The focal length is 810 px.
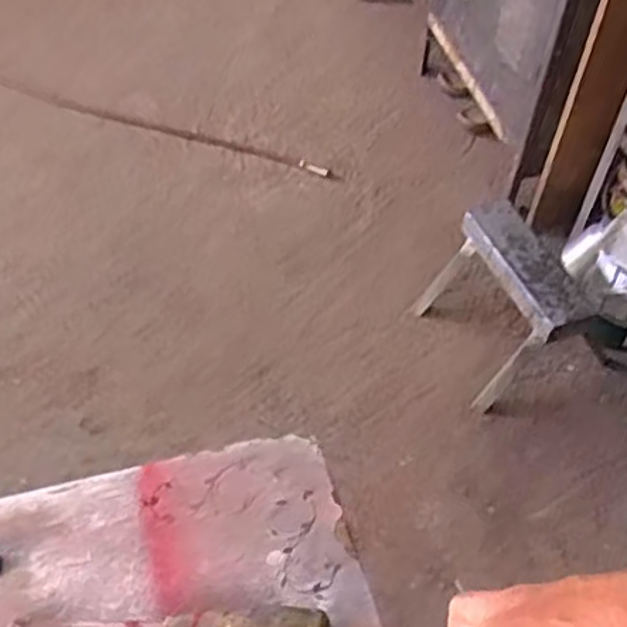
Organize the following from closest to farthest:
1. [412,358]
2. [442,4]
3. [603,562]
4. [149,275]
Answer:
1. [603,562]
2. [412,358]
3. [149,275]
4. [442,4]

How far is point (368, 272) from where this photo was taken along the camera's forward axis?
1.720 m

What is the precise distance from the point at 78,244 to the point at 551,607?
5.111 ft

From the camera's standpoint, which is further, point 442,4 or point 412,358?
point 442,4

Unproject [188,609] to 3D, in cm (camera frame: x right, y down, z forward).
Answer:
(-9.1, 21.5, 59.1)

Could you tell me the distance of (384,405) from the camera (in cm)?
150.7

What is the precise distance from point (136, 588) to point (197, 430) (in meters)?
0.847

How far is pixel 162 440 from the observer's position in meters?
1.435

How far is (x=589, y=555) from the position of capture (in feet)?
4.235

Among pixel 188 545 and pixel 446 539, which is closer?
pixel 188 545

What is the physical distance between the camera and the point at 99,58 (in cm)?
203.5

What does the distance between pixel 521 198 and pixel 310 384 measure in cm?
63.2

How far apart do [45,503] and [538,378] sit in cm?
109.6

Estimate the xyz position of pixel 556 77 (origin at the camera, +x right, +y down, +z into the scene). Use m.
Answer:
(0.461, -0.448, 1.538)

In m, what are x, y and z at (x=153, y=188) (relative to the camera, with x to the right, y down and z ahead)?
(-0.380, -0.296, 1.988)

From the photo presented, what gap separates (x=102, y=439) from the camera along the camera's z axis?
1.439 metres

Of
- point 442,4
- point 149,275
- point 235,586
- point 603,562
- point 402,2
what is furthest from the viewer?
point 402,2

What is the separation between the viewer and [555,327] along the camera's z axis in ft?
4.462

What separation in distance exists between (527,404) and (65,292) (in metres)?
0.954

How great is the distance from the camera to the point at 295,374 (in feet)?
5.029

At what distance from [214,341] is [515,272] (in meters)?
0.596

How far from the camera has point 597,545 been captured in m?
1.313

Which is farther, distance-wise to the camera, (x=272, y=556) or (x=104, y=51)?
(x=104, y=51)
